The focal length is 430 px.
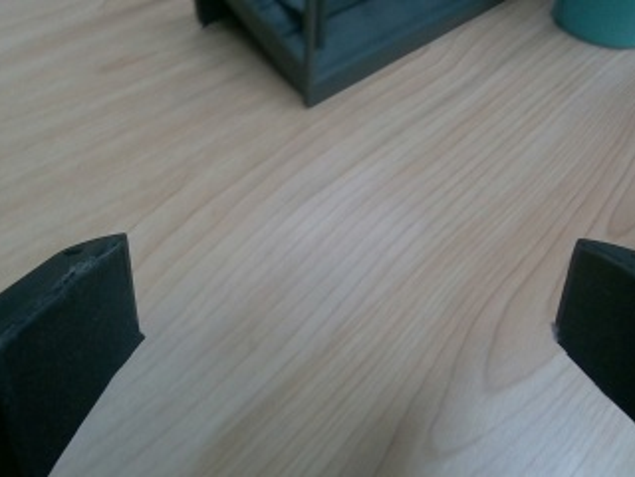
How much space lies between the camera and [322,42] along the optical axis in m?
0.198

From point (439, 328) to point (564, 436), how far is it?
4.7 centimetres

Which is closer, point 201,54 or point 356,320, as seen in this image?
point 356,320

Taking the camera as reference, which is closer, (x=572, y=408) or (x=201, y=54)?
(x=572, y=408)

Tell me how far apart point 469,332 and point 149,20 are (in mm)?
237

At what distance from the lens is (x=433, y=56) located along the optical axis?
24.0 centimetres

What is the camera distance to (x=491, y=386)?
139 millimetres

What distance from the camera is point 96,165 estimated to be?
0.180m

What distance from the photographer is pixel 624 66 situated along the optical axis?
244 mm

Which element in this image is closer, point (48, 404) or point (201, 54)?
point (48, 404)

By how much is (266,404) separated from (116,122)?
0.144 meters

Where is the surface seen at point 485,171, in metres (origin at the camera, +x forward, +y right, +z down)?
(0.192, 0.074, -0.029)

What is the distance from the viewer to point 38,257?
15.3 cm

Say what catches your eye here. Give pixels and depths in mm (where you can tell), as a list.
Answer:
- teal cup (614, 16)
- basket (352, 40): 212 mm

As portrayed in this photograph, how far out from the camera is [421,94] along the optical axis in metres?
0.220

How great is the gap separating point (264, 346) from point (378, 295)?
1.73 inches

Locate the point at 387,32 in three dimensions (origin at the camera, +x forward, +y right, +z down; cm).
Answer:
(22.2, 3.6, -10.5)

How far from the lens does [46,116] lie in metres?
0.194
